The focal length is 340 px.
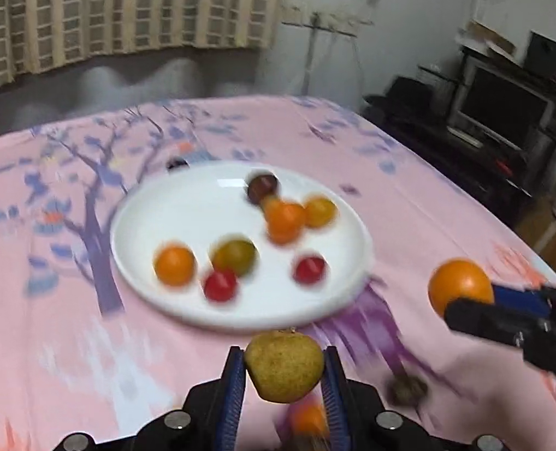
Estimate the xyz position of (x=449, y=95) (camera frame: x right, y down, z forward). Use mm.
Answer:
(832, -674, 1421)

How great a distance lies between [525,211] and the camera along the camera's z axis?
107.6cm

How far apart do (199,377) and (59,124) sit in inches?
22.99

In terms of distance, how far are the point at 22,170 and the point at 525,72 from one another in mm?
1659

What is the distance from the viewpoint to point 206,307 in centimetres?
26.7

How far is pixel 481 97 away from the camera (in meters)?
1.284

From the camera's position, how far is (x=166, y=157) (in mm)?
467

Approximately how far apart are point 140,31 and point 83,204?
2.308 ft

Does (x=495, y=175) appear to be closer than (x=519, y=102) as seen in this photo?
Yes

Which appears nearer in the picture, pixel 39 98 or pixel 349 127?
pixel 349 127

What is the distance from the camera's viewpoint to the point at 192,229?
349 millimetres

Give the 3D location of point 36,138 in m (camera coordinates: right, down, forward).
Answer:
(-0.437, -0.177, 0.486)

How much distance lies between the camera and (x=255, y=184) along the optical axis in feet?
1.271

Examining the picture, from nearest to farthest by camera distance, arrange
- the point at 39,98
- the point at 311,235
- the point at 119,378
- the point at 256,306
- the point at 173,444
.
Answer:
the point at 173,444, the point at 119,378, the point at 256,306, the point at 311,235, the point at 39,98

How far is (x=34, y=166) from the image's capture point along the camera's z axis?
1.370ft

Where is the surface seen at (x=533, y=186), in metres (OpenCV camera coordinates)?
(0.879, -0.174, 0.918)

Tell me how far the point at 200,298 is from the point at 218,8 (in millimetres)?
867

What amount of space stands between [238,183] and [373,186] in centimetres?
20.5

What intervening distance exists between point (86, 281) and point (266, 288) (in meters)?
0.172

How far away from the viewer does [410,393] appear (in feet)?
0.704

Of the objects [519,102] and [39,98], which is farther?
[519,102]

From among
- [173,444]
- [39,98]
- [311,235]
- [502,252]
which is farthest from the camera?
[39,98]

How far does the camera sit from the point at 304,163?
52.3 cm
